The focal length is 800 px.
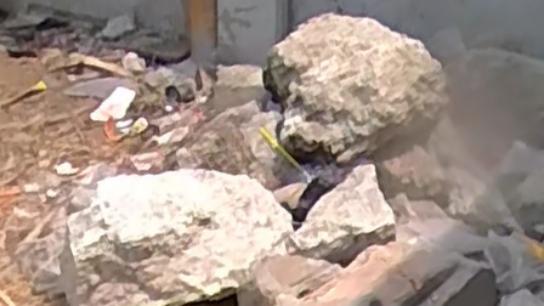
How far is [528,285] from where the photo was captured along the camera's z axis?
122.2 centimetres

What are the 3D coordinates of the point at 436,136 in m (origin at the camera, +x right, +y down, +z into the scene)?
(0.344, -0.034, 1.660)

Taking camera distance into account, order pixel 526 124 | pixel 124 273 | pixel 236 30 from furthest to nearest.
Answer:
pixel 236 30
pixel 526 124
pixel 124 273

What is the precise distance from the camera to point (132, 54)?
2.07 metres

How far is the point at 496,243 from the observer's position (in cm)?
124.0

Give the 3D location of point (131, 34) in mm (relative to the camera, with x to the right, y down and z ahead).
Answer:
(-379, -321, 2190)

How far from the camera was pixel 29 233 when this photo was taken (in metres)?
1.40

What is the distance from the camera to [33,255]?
1.36 meters

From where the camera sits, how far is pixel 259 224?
1.30m

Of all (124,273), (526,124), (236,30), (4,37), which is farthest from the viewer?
(4,37)

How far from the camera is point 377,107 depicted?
142.8cm

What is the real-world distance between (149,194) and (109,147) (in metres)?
0.59

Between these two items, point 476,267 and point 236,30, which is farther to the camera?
point 236,30

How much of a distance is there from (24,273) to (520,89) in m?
1.00

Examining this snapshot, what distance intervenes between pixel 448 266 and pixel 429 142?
578 millimetres

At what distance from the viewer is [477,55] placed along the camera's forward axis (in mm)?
1701

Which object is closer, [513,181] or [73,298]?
[73,298]

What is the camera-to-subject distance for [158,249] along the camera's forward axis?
1.16 m

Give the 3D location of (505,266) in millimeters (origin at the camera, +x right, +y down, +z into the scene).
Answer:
(359, 175, 1217)

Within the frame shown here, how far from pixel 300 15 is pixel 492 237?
3.012ft

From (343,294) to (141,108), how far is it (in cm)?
93.3

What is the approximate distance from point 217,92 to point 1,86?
0.52m

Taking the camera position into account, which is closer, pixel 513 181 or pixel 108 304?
pixel 108 304
